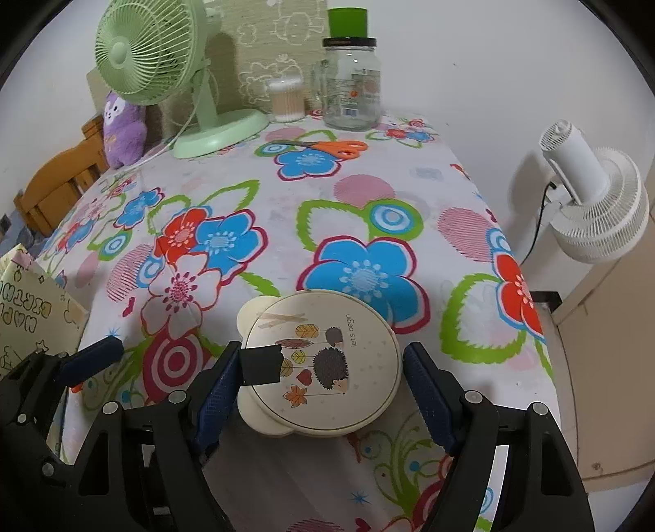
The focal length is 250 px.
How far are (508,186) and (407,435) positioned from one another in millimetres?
639

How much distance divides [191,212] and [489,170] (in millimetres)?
596

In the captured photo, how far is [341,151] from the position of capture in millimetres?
265

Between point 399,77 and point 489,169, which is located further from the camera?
point 489,169

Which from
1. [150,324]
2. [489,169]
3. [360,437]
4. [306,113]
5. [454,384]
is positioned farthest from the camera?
[489,169]

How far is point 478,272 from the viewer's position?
152mm

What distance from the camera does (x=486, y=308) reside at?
0.445 feet

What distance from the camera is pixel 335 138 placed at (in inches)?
11.53

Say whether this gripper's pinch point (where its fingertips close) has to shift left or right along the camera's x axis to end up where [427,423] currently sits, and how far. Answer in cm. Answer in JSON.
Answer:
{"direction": "right", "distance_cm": 3.7}

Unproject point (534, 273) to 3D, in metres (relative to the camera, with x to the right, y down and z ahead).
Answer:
(0.826, -0.029, 0.743)

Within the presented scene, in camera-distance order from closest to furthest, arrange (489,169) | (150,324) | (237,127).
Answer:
(150,324) → (237,127) → (489,169)

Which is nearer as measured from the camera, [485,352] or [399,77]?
[485,352]

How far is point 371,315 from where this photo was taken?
124mm

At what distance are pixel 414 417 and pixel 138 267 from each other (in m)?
0.234

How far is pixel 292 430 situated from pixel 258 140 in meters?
0.352

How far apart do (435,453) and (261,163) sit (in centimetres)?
30.1

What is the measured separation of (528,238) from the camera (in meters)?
0.587

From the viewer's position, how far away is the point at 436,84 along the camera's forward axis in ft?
1.088

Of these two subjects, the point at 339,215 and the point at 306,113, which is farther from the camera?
the point at 306,113

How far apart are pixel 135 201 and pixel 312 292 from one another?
0.298 meters

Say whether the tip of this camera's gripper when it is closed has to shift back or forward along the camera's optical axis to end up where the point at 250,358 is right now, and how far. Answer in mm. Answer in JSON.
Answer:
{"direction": "back", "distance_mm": 27}

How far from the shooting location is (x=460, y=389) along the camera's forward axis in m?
0.075

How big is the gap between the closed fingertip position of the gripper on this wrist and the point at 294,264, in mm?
63

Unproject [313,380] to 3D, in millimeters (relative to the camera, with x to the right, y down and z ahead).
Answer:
(-5, 42, 100)

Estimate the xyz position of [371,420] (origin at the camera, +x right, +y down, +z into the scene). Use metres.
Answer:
(0.019, 0.057, 0.091)

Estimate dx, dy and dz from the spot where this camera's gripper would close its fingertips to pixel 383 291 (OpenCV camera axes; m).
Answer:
(0.034, -0.030, 0.020)

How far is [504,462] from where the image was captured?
8.0cm
